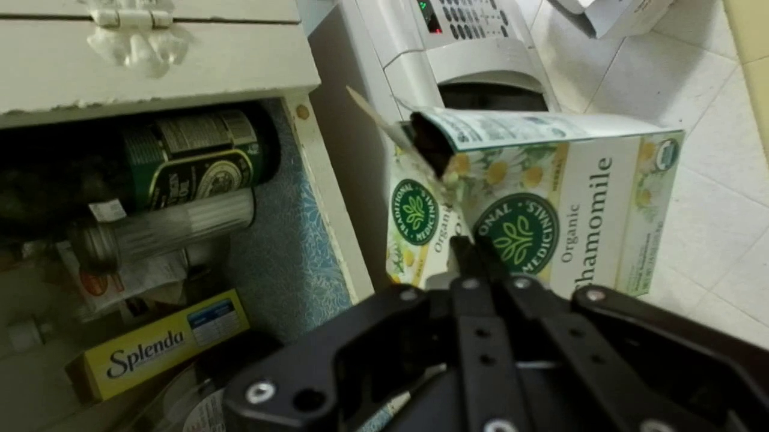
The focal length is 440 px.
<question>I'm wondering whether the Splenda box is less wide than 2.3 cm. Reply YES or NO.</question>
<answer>NO.</answer>
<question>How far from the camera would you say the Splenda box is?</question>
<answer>43.3 cm.</answer>
